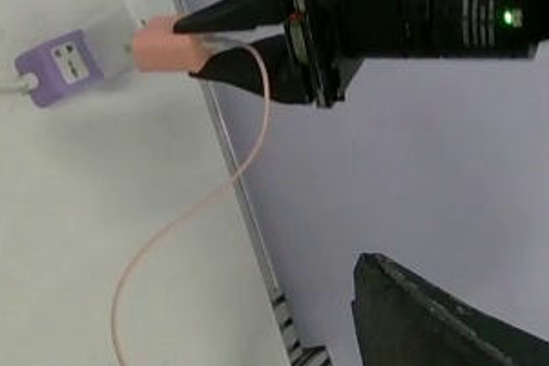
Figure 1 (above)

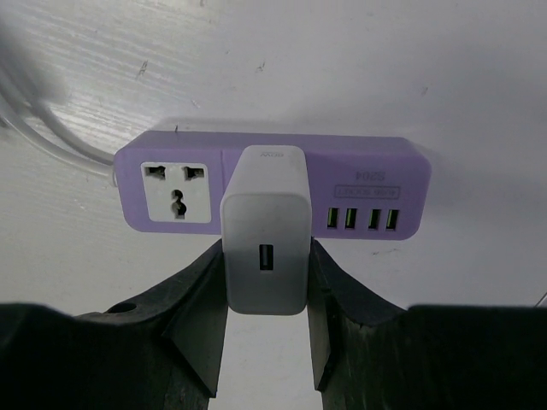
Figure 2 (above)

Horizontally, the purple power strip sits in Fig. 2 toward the right.
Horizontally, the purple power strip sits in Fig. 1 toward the left.
